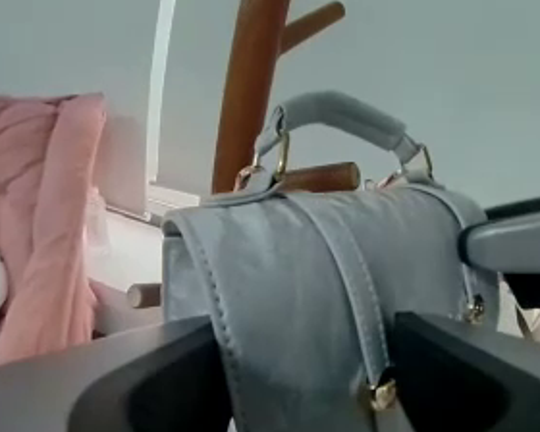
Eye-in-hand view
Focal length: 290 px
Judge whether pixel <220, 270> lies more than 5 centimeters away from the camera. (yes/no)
yes
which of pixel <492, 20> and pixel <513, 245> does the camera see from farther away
pixel <492, 20>
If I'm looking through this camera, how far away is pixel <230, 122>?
around 19.2 centimeters
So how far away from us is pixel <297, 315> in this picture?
around 8.5 centimeters
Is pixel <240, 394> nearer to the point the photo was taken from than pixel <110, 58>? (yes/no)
yes
